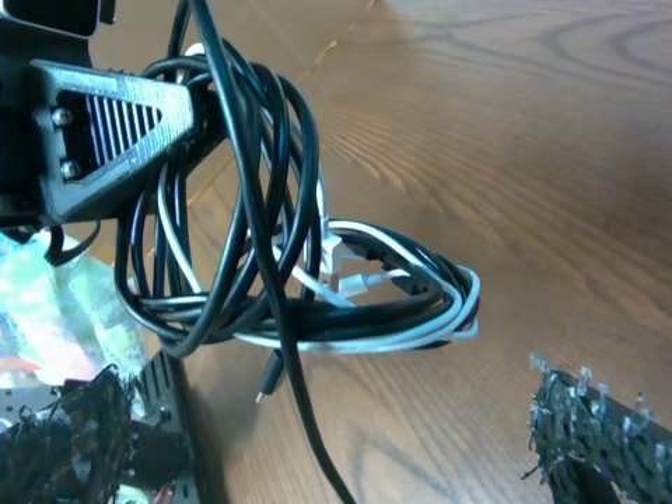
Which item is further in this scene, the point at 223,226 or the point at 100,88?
the point at 223,226

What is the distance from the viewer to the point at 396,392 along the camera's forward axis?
0.41 m

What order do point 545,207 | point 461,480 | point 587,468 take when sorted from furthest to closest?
point 545,207
point 461,480
point 587,468

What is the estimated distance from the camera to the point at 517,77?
0.54m

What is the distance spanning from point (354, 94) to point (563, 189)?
0.45m

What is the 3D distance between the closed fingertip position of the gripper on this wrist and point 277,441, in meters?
0.41

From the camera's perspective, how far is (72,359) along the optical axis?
101.5 centimetres

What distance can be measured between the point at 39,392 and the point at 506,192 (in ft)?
1.61

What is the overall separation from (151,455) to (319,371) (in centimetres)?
19.7

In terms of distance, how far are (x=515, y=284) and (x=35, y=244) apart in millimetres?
895

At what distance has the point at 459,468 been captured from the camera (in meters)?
0.34

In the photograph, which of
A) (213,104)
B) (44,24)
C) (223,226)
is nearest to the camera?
(213,104)

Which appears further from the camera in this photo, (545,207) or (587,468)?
(545,207)

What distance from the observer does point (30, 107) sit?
0.586 ft

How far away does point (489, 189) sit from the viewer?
471 millimetres

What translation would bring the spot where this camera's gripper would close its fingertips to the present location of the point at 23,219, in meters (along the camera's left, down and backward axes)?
(0.130, -0.048, -0.092)

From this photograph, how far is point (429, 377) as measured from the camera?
0.40 metres

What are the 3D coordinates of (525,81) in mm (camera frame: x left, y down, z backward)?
(-218, -196, -527)

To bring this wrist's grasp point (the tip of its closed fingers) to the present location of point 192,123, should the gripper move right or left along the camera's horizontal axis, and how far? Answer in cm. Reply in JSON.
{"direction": "left", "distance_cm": 4.7}

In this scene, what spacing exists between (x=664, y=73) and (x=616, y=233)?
0.17 m

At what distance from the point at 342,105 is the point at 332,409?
528mm

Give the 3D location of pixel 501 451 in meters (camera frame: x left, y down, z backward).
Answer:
(-0.119, 0.143, -0.330)

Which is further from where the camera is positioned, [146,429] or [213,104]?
[146,429]

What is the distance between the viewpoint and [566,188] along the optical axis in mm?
416

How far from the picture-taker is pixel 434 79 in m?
0.65

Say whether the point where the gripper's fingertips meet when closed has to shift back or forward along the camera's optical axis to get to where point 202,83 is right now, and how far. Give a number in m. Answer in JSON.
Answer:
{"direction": "forward", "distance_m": 0.064}

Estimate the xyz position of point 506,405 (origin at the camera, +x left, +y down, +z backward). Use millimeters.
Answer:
(-128, 115, -346)
